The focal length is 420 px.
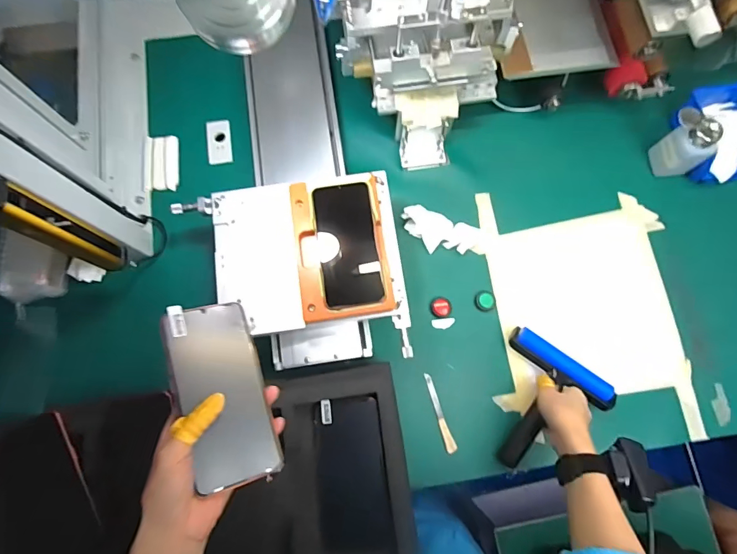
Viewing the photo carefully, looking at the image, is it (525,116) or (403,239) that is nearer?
(403,239)

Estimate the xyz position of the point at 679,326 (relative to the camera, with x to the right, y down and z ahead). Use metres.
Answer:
(0.471, 0.075, 0.637)

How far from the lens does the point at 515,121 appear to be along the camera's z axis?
756mm

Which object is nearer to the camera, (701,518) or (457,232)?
(457,232)

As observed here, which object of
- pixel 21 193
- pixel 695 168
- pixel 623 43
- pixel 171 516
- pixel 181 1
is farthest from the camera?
pixel 695 168

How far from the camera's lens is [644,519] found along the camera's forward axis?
42.4 centimetres

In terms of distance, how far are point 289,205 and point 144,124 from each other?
1.240 feet

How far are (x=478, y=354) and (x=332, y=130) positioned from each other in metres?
0.403

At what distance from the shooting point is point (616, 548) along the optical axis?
393mm

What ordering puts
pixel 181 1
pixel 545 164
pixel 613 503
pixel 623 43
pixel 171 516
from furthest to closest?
pixel 545 164 → pixel 623 43 → pixel 613 503 → pixel 171 516 → pixel 181 1

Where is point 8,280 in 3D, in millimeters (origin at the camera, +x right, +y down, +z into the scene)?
(-503, 4, 587)

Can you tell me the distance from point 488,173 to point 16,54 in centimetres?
82.8

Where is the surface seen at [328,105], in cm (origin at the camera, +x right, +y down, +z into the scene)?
(-6.1, -26.2, 64.3)

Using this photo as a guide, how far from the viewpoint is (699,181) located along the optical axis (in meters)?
0.667

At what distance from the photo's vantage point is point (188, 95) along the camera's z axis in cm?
71.2

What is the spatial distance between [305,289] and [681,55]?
688mm

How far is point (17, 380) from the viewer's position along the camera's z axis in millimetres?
615

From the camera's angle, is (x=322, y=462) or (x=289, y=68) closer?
(x=322, y=462)

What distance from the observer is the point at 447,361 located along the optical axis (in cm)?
63.2

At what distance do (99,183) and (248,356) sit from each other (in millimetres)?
361

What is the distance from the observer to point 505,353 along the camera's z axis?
24.81 inches

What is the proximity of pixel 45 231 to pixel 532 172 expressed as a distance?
29.14 inches

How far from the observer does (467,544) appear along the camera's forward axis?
566 mm
